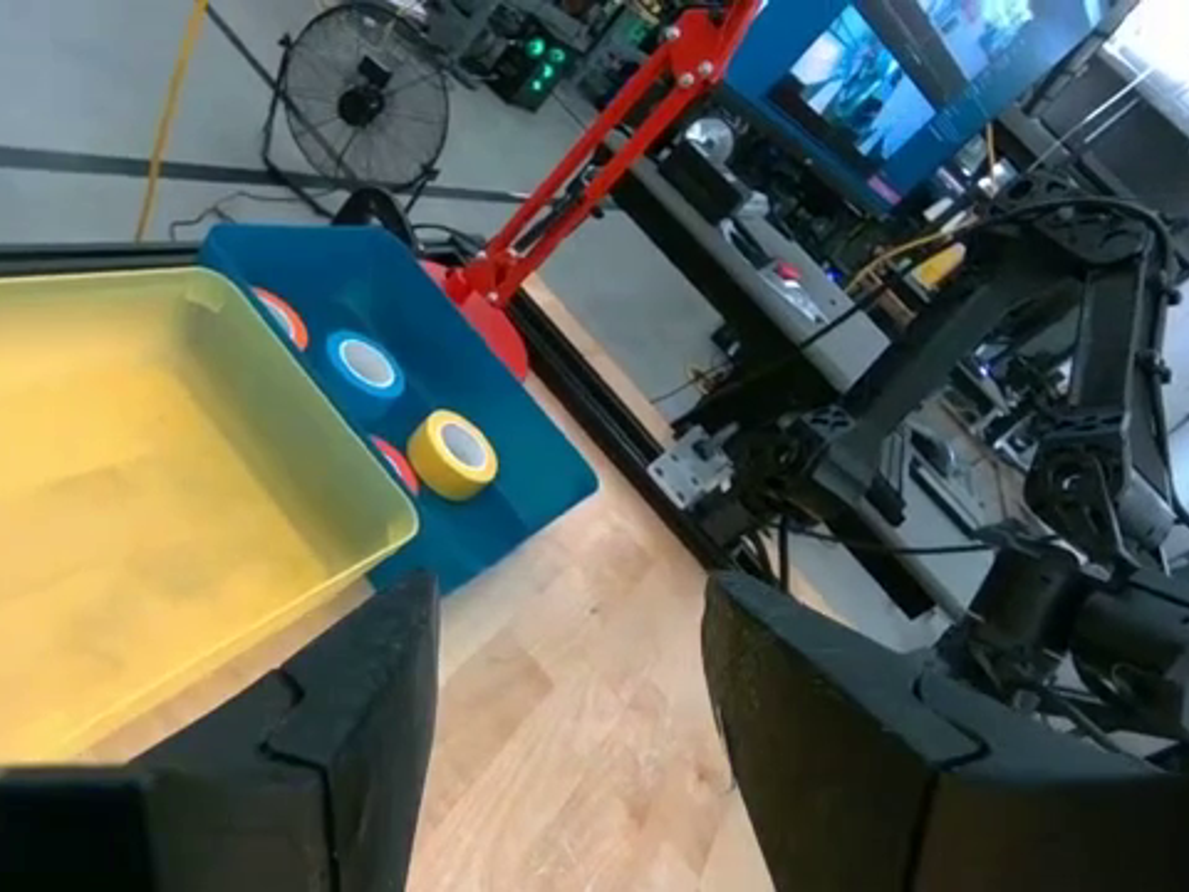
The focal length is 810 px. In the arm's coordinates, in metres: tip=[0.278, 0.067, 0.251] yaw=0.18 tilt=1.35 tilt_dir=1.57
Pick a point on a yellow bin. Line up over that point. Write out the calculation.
Yellow bin: at (43, 486)
Spot straight below the gripper: below the picture
Gap right in the picture ≈ -0.074 m
Gap up in the picture ≈ 0.206 m
Picture right, in the arm's axes = (cos(yaw), sin(yaw)) = (cos(0.18), sin(0.18)) = (0.984, 0.179)
Picture up, in the arm's axes = (-sin(yaw), cos(yaw)) = (-0.179, 0.984)
Move = gap right × picture right + gap up × picture up = -0.074 × (0.984, 0.179) + 0.206 × (-0.179, 0.984) = (-0.110, 0.189) m
Target = tip + move = (0.278, 0.067) + (-0.110, 0.189) = (0.168, 0.256) m
Distance to move = √((-0.110)² + 0.189²) = 0.219 m
Lined up to begin with (within 0.02 m)? 0.219 ≥ 0.02, so no
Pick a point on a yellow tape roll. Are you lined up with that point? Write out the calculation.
Yellow tape roll: at (449, 449)
Spot straight below the gripper: below the picture
Gap right in the picture ≈ 0.119 m
Gap up in the picture ≈ 0.362 m
Picture right, in the arm's axes = (cos(yaw), sin(yaw)) = (cos(0.18), sin(0.18)) = (0.984, 0.179)
Picture up, in the arm's axes = (-sin(yaw), cos(yaw)) = (-0.179, 0.984)
Move = gap right × picture right + gap up × picture up = 0.119 × (0.984, 0.179) + 0.362 × (-0.179, 0.984) = (0.052, 0.378) m
Target = tip + move = (0.278, 0.067) + (0.052, 0.378) = (0.330, 0.445) m
Distance to move = √(0.052² + 0.378²) = 0.382 m
Lined up (within 0.02 m)? 0.382 ≥ 0.02, so no
